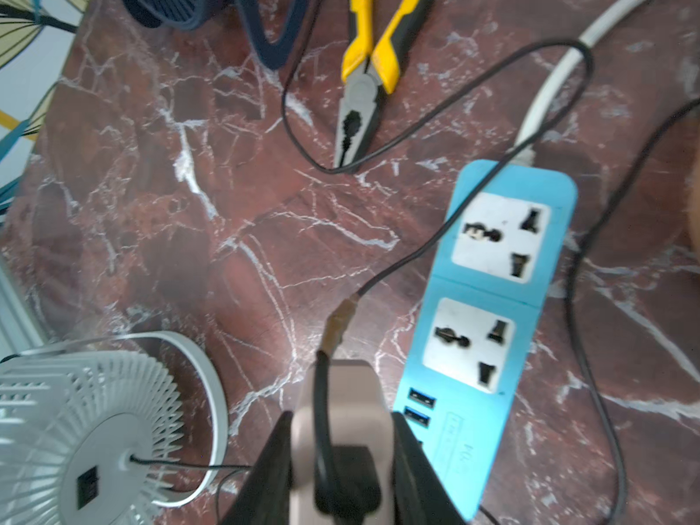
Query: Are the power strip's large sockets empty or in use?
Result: Both large sockets are empty.
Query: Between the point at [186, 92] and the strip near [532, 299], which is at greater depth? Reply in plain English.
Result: From the camera's viewpoint, the farther of the point at [186, 92] and the strip near [532, 299] is the point at [186, 92].
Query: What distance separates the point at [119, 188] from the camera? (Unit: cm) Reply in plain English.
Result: The point at [119, 188] has a depth from the camera of 27.7 centimetres.
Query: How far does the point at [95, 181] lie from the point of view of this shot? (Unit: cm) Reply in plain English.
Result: In camera coordinates, the point at [95, 181] has a depth of 29.1 centimetres.
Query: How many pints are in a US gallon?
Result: There are 8 US pints in a US gallon.
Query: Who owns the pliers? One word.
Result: Unknown
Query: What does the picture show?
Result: A gripper is over a reddish-brown marbled surface with a blue power strip, yellow-and-black pliers, dark cables and a white slatted fan-like object.
